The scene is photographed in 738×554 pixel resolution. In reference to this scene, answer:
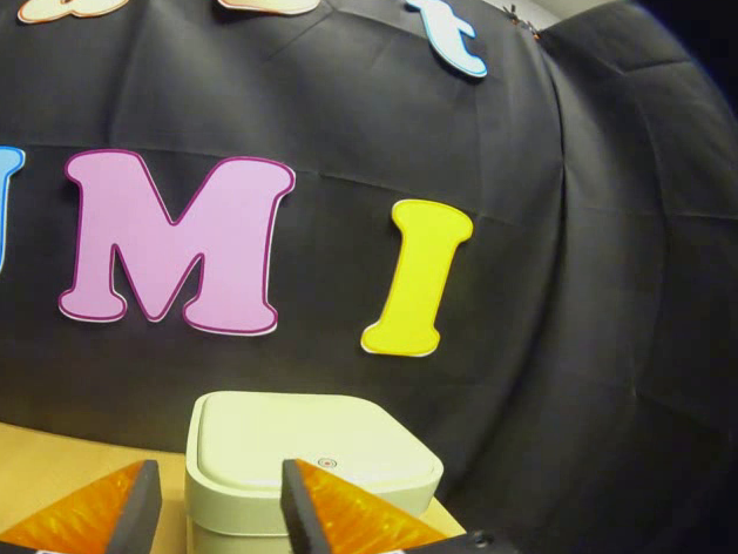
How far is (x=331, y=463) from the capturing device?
24.8 cm

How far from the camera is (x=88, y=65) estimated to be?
1.272 ft

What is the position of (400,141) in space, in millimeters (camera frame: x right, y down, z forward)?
(70, -254, 604)

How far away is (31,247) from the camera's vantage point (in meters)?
0.399

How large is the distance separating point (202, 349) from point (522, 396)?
665 millimetres

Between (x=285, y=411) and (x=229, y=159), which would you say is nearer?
(x=285, y=411)

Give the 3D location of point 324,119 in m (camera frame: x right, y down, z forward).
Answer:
(-0.050, -0.282, 0.552)

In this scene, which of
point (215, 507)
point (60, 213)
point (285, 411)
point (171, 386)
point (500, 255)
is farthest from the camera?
point (500, 255)

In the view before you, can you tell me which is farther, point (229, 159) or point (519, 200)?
point (519, 200)

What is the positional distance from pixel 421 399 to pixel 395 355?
0.434 feet

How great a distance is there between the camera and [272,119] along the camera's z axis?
1.712 feet

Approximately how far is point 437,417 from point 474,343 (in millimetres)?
183

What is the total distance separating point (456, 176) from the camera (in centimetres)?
65.1

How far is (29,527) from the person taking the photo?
47 mm

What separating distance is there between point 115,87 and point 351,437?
623 mm

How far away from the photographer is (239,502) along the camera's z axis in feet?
0.613

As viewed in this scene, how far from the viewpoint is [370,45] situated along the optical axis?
578mm

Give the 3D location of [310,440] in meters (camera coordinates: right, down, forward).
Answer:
(-0.039, 0.151, 0.280)

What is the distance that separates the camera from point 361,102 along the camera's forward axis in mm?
573

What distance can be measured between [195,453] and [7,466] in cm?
52.8

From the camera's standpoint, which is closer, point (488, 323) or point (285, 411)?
point (285, 411)

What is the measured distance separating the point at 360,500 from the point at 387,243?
1.727ft

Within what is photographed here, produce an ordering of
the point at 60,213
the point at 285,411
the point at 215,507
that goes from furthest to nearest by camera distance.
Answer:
the point at 60,213
the point at 285,411
the point at 215,507
